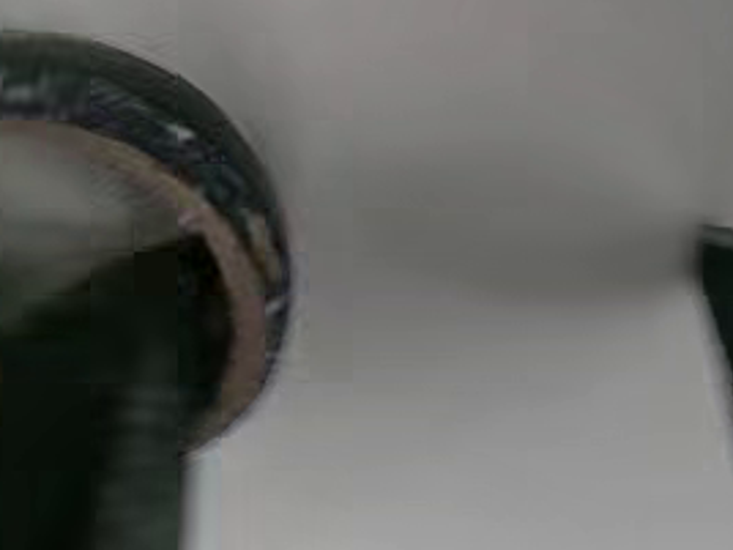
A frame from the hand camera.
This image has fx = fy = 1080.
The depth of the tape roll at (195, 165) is 3.6 in.
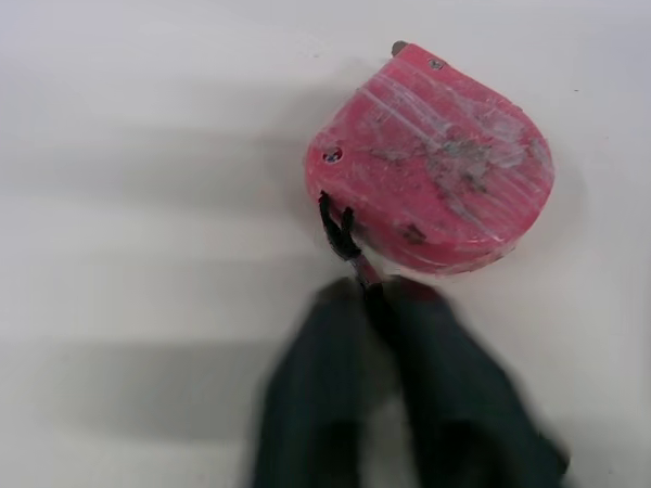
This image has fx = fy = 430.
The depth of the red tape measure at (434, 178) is 4.0 in.
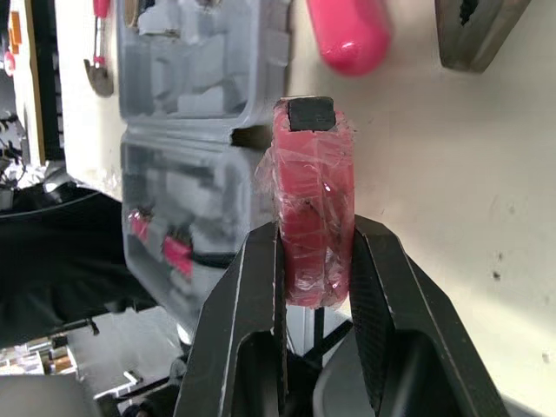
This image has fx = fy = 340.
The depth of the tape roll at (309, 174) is 3.0 in.
